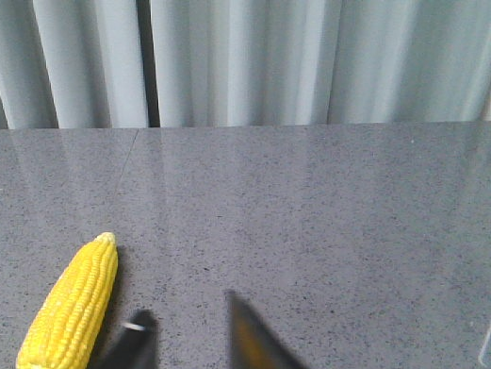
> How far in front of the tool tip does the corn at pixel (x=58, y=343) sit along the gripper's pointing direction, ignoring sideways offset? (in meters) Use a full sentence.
The gripper's remaining advance to be level with the corn at pixel (x=58, y=343) is 0.187 m.
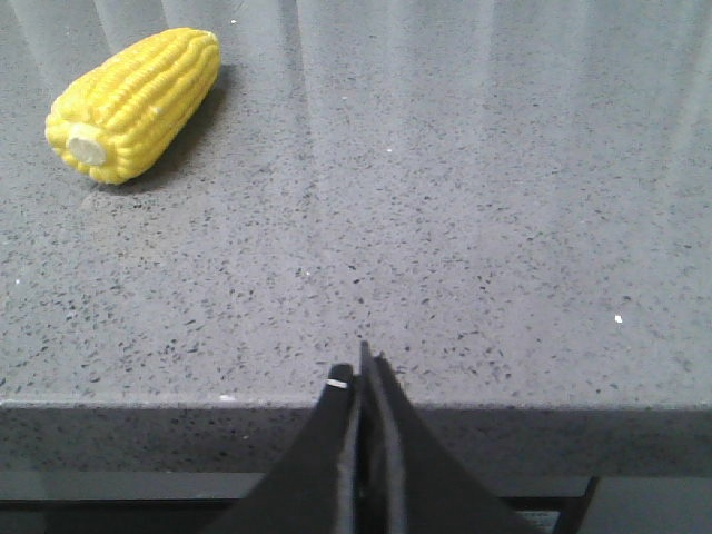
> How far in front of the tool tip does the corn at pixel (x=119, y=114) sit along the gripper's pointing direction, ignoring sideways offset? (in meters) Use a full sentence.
The gripper's remaining advance to be level with the corn at pixel (x=119, y=114) is 0.158 m.
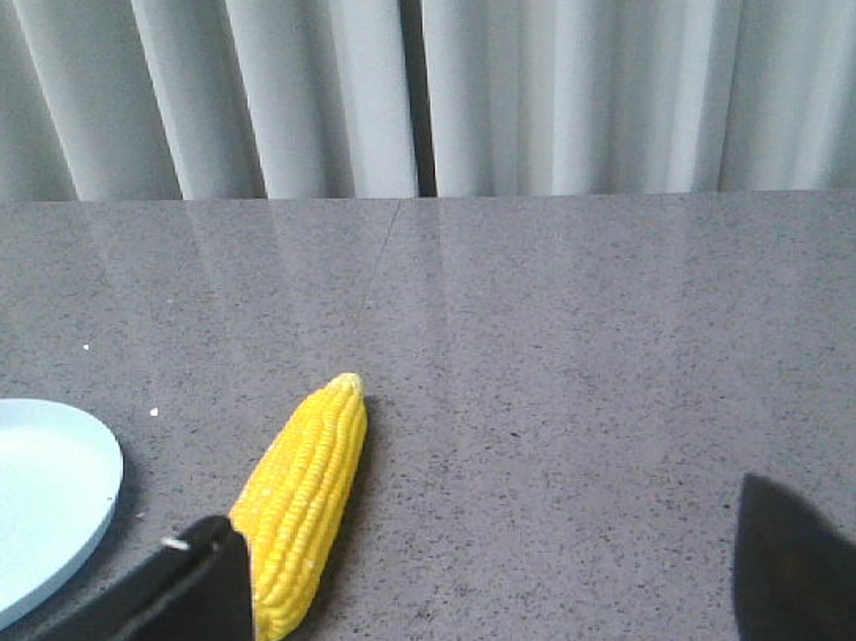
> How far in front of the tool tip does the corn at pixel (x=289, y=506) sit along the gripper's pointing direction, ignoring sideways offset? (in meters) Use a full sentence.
The gripper's remaining advance to be level with the corn at pixel (x=289, y=506) is 0.216 m.
